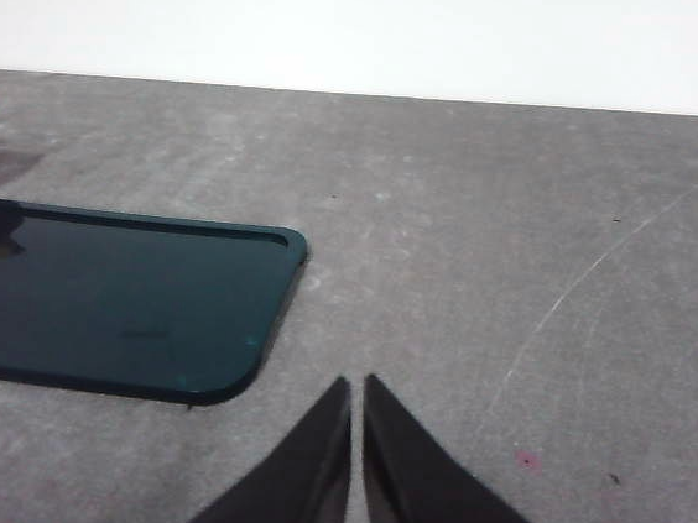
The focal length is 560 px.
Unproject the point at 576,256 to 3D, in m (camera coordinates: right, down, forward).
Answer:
(0.159, -0.003, 0.391)

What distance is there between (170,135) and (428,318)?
36.9cm

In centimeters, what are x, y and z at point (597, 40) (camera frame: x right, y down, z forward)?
(27.8, -24.9, 62.6)

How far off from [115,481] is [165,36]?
60.9 cm

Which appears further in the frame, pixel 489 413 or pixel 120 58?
pixel 120 58

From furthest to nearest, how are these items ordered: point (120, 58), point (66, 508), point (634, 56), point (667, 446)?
point (120, 58), point (634, 56), point (667, 446), point (66, 508)

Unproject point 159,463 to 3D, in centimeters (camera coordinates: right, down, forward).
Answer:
(-8.2, 8.8, 24.4)

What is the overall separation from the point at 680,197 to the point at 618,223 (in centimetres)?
8.6

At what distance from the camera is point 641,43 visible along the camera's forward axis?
24.45 inches

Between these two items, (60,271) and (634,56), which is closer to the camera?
(60,271)

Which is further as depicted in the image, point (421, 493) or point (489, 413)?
point (489, 413)

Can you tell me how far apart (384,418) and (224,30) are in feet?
2.23

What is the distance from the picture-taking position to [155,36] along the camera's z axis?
27.63 inches

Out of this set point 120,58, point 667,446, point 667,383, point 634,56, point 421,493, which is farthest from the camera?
point 120,58

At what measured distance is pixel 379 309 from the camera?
1.106ft

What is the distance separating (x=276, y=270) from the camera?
0.36 meters

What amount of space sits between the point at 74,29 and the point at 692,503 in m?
0.79

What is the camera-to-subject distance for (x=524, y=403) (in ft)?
0.91

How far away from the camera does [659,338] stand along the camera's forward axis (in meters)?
0.32

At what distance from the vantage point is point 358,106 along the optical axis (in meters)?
0.66

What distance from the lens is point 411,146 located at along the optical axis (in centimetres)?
56.0

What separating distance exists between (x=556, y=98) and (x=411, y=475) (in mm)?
670

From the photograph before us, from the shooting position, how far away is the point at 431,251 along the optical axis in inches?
15.54
